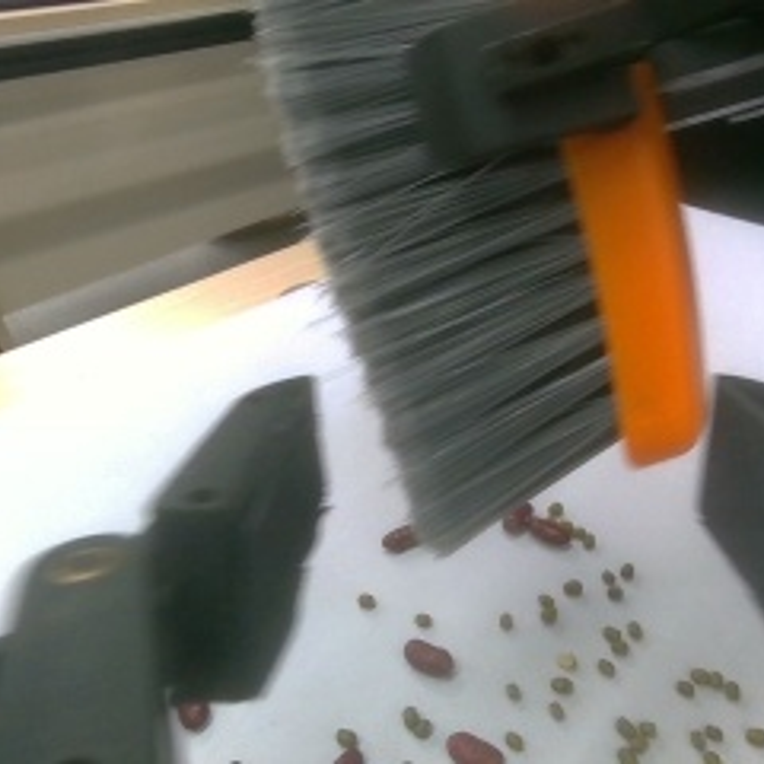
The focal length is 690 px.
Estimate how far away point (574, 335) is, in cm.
13.9
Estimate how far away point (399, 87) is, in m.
0.128
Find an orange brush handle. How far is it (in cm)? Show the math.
Location: (622, 160)
Edges: (613, 132), (680, 453)
Size in pixels = sqrt((680 - 613)**2 + (453 - 132)**2) = 328 px
Physical size ~ 6.0 cm
Distance from the camera = focal length * physical size / size in pixels = 690 * 6.0 / 328 = 12.6 cm
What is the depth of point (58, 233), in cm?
132.1
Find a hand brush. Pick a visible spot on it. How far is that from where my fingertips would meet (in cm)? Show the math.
Where the fingertips would meet: pixel (509, 421), depth ~ 11.2 cm
Hand brush: pixel (514, 281), depth ~ 13.4 cm
Ahead = object depth - fingertip depth = 13.4 - 11.2 = 2.2 cm
Right of the fingertips ~ 0.3 cm
Down from the fingertips ~ -2.6 cm
Straight-line distance = sqrt(ahead**2 + right**2 + down**2) = sqrt(2.2**2 + 0.3**2 + (-2.6)**2) = 3.4 cm
